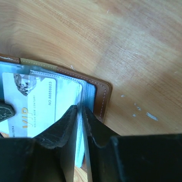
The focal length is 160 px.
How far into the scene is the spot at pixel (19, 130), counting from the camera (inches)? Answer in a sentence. The spot at pixel (19, 130) appears at a camera distance of 7.2 in.
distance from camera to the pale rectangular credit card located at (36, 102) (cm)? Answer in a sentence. The range from the camera to the pale rectangular credit card located at (36, 102) is 16.5 cm.
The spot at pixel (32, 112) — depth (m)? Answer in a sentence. In this image, the depth of the spot at pixel (32, 112) is roughly 0.171 m.
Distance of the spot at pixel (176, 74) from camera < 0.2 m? Yes
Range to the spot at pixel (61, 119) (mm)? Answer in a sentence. The camera is separated from the spot at pixel (61, 119) by 105 mm.
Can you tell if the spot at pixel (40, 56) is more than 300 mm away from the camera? No
